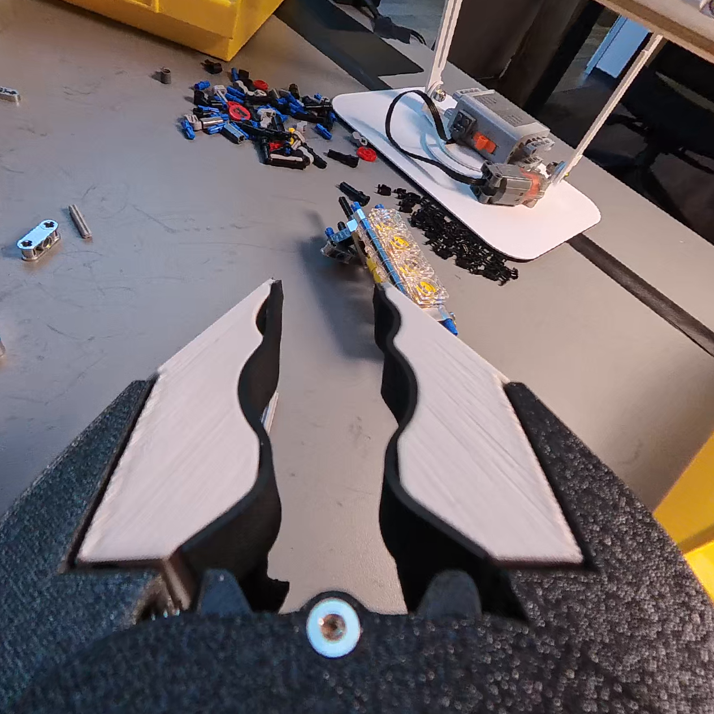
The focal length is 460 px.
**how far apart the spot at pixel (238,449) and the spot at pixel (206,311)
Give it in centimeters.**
about 15.9 centimeters

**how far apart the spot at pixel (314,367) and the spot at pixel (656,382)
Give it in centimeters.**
about 22.5 centimeters

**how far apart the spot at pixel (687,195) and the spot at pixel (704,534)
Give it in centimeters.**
about 289.2 centimeters

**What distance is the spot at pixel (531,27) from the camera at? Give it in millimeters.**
about 2167 millimeters

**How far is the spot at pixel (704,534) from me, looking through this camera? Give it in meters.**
about 0.154 meters

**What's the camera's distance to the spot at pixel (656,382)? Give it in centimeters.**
about 30.2 centimeters

